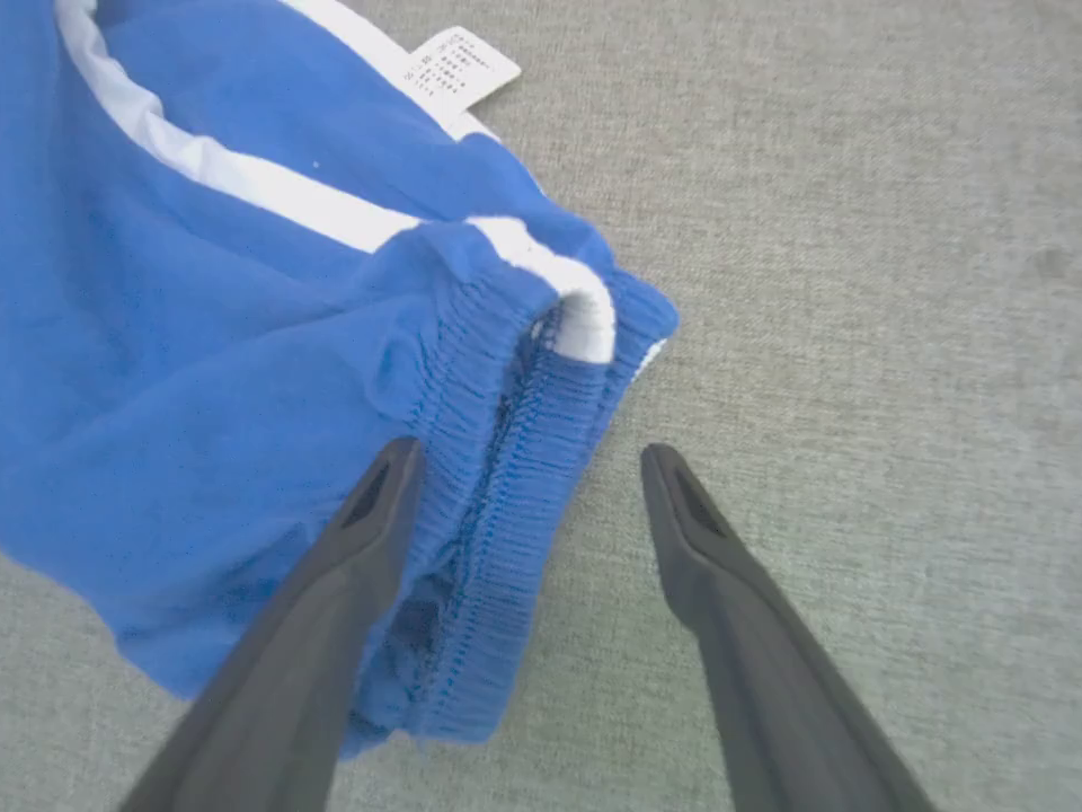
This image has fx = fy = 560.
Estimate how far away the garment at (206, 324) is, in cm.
13.3
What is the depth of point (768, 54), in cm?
13.8
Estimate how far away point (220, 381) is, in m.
0.12
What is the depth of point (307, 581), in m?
0.07
